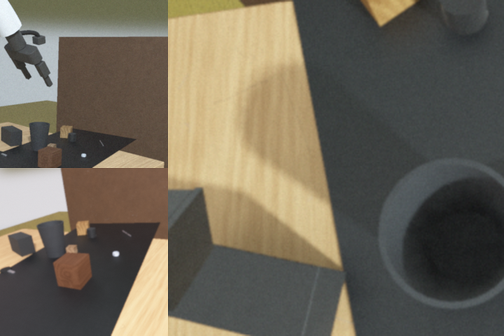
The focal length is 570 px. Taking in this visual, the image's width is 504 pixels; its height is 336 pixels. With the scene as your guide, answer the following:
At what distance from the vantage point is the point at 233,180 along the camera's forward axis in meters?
0.399

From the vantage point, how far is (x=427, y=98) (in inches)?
14.55

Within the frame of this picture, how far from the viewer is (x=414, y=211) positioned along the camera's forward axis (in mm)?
302

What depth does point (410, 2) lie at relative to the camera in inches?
15.13

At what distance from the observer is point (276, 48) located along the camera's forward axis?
414 mm

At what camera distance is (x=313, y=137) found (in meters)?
0.389
